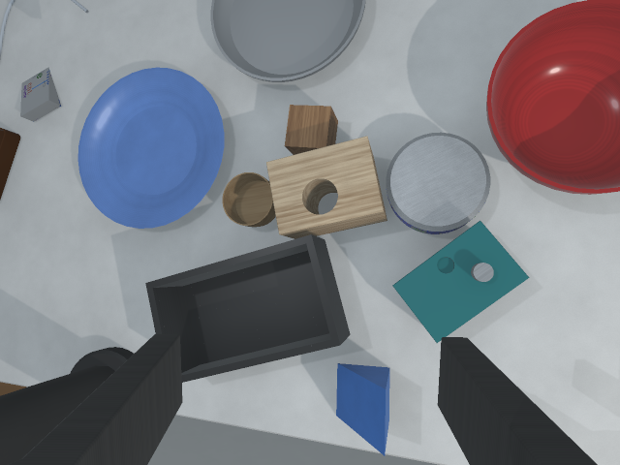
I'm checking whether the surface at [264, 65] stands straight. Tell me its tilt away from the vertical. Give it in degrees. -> ~89°
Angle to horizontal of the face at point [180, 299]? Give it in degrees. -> ~89°
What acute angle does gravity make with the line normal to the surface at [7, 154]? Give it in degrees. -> ~90°
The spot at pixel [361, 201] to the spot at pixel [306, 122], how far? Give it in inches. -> ~3.8 in
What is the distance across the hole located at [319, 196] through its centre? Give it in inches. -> ~1.2 in
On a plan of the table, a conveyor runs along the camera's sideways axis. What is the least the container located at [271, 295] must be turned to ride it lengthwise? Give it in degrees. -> ~15°
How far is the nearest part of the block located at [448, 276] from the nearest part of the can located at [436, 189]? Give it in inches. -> ~0.2 in
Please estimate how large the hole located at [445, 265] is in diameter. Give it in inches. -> ~0.5 in
